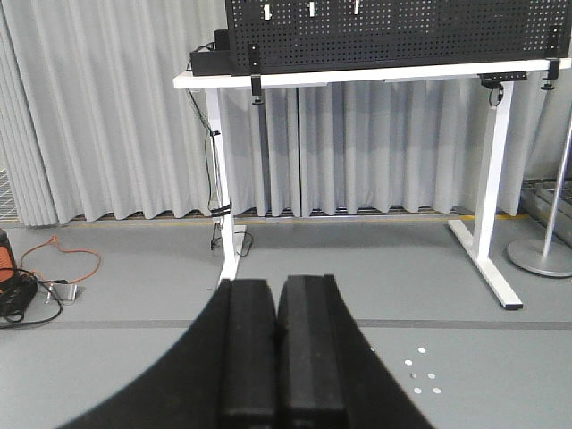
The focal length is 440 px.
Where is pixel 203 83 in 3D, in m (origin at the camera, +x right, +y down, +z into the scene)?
(-0.221, -0.341, 1.351)

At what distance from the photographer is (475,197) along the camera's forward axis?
220.0 cm

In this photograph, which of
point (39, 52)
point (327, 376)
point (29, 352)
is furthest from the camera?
point (39, 52)

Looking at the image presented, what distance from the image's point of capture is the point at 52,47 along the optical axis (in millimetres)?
2075

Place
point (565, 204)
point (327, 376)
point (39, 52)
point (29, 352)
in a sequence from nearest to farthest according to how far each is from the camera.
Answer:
point (327, 376)
point (29, 352)
point (565, 204)
point (39, 52)

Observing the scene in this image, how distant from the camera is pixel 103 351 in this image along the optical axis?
1.47 metres

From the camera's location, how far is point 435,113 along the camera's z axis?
208.6 cm

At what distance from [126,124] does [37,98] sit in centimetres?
44.2

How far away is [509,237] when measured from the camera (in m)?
2.02

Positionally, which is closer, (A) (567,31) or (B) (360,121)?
(A) (567,31)

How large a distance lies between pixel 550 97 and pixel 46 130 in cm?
245.5

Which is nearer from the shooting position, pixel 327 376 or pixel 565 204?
pixel 327 376

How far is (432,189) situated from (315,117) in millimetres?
702

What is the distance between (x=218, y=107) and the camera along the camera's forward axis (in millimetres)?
1621

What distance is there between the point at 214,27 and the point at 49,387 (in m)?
1.55

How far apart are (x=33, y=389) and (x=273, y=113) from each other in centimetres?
142.3

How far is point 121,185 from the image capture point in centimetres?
232.9

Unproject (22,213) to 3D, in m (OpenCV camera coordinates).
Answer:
(-1.352, 0.097, 2.376)

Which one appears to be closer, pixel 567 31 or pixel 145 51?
pixel 567 31

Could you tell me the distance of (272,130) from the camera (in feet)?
6.92

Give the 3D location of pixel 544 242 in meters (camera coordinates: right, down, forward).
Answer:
(1.092, 0.193, 1.805)

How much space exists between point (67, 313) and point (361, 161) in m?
1.45

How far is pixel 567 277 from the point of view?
1.70m
